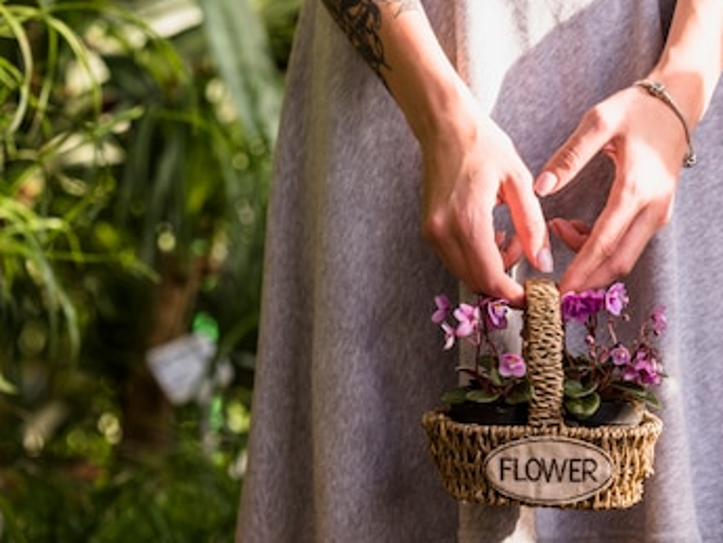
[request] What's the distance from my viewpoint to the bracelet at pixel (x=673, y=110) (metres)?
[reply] 1.90
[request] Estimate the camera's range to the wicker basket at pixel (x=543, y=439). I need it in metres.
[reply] 1.79
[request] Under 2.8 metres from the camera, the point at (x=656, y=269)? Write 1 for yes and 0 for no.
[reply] 1
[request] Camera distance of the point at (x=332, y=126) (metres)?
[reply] 2.06
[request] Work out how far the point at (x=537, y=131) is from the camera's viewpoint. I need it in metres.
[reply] 2.01
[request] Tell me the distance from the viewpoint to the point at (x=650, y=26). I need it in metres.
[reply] 2.00
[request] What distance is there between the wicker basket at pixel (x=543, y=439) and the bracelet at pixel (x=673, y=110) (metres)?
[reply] 0.29
